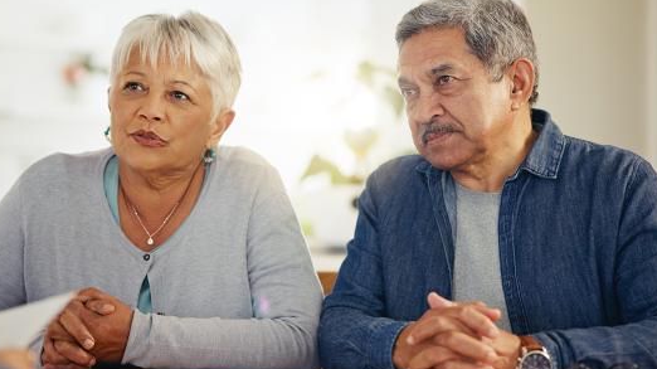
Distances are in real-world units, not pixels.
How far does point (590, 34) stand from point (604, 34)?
65mm

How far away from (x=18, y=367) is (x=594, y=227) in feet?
3.82

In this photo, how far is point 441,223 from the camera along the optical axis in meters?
1.83

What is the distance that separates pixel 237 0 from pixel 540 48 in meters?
1.44

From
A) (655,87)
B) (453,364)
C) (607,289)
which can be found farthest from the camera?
(655,87)

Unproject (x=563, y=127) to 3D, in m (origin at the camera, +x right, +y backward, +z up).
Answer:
(1.00, -4.20, 0.24)

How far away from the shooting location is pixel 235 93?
79.5 inches

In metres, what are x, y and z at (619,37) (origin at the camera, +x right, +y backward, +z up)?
(1.25, -4.24, 0.63)

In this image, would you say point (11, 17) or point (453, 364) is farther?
point (11, 17)

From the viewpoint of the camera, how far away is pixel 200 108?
6.31ft

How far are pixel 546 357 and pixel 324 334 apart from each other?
17.0 inches

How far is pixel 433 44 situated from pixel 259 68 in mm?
2927

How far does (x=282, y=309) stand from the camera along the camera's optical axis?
180cm

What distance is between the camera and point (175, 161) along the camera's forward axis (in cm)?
192

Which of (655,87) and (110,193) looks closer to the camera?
(110,193)

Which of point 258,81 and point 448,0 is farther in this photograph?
point 258,81

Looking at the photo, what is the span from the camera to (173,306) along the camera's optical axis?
187 cm

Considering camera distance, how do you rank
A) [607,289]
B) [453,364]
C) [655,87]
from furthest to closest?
[655,87]
[607,289]
[453,364]

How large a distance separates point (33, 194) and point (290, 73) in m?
2.80

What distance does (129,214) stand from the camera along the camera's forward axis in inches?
77.0

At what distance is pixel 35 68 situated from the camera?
459cm

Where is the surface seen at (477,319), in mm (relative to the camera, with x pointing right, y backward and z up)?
(223, -1469, -202)

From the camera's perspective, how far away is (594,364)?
1479mm
